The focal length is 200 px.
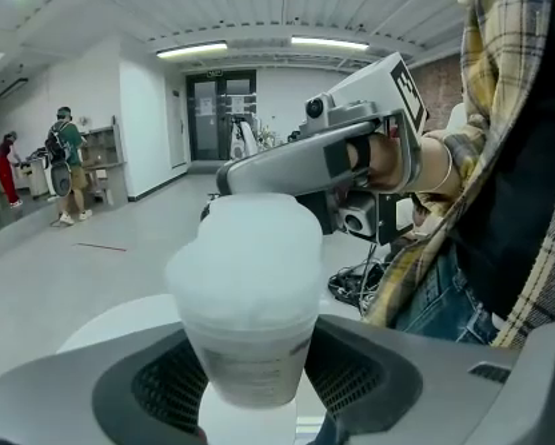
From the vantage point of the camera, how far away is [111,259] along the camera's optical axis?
4.867 ft

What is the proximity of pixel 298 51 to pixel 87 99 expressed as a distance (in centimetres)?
384.9

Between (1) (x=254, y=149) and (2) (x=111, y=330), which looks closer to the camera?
(2) (x=111, y=330)

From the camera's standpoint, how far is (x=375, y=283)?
1.38m

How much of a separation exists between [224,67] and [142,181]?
3085 mm

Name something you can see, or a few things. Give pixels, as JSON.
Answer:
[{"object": "hall", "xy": [66, 163]}, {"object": "cotton swab container", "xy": [244, 279]}]

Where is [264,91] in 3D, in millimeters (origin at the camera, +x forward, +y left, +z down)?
(4269, 243, -3111)

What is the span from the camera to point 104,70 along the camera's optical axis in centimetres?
191.1

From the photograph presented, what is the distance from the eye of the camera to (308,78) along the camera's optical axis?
4173mm

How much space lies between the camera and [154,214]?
2.43m

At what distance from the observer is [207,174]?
4.67 m

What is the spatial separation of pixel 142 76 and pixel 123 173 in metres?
1.73

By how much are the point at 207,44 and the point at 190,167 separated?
3108 mm

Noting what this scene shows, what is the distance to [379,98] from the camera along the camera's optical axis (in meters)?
0.13

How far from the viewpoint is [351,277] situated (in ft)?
4.77

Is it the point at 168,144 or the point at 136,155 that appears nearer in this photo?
the point at 136,155

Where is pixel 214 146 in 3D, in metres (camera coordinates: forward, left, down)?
(4.811, 1.605, -1.974)

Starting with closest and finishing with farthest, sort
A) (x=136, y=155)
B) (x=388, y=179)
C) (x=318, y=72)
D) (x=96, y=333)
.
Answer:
1. (x=388, y=179)
2. (x=96, y=333)
3. (x=136, y=155)
4. (x=318, y=72)
